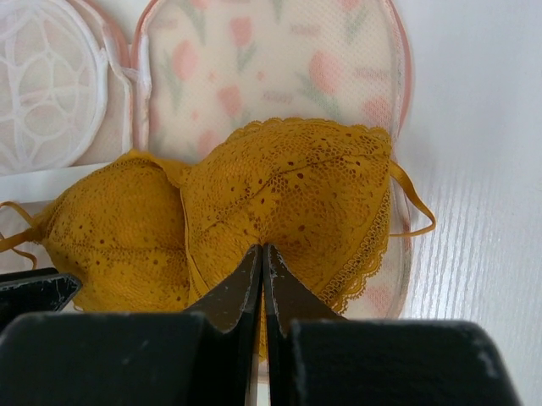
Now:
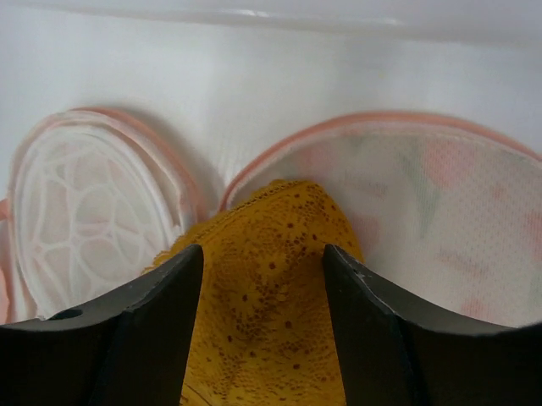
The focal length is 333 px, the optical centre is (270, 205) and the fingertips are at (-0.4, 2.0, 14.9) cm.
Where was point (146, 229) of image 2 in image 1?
[79, 73]
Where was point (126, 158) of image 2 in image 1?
[57, 6]
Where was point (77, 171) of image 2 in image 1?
[17, 47]
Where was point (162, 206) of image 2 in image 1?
[88, 35]
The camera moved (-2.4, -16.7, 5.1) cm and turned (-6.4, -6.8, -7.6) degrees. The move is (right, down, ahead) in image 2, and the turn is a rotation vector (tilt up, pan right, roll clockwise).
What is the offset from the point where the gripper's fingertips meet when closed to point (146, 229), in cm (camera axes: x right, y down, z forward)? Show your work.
Same point in image 1: (79, 73)
Lens distortion: small
With the camera's turn undone = (79, 73) rotated by (6.4, 6.8, 7.6) degrees = (141, 15)
Parallax in y = 15 - 229 = -214 px
Pixels from centre = 15 - 205 = -190 px
Depth = (focal length * move down - pixels from centre * move ahead) / parallax = (333 * (-16.7) - (-190) * 5.1) / (-214) = (-5561.1 - (-969)) / (-214) = -4592.1 / (-214) = 21.5 cm
Right of the camera = (x - centre x) * depth / focal length = (146 - 270) * 21.5 / 333 = -8.0 cm
Down from the camera = (y - centre y) * depth / focal length = (229 - 205) * 21.5 / 333 = 1.5 cm
From the fingertips = (right, down, depth) - fingertips = (-8.0, 1.5, 21.5) - (-0.4, 2.0, 14.9) = (-7.6, -0.5, 6.6) cm
Would closing now pinch that exact spot? no
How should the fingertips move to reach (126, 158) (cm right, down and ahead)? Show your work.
Same point in image 1: (57, 6)
Lens distortion: small
With the camera's turn undone = (57, 6) rotated by (6.4, 6.8, 7.6) degrees = (125, -58)
Parallax in y = -58 - 158 = -216 px
Pixels from centre = -58 - 205 = -263 px
Depth = (focal length * move down - pixels from centre * move ahead) / parallax = (333 * (-16.7) - (-263) * 5.1) / (-216) = (-5561.1 - (-1341.3)) / (-216) = -4219.8 / (-216) = 19.5 cm
Right of the camera = (x - centre x) * depth / focal length = (126 - 270) * 19.5 / 333 = -8.4 cm
Down from the camera = (y - centre y) * depth / focal length = (158 - 205) * 19.5 / 333 = -2.8 cm
From the fingertips = (right, down, depth) - fingertips = (-8.4, -2.8, 19.5) - (-0.4, 2.0, 14.9) = (-8.0, -4.8, 4.6) cm
Would closing now pinch that exact spot? no
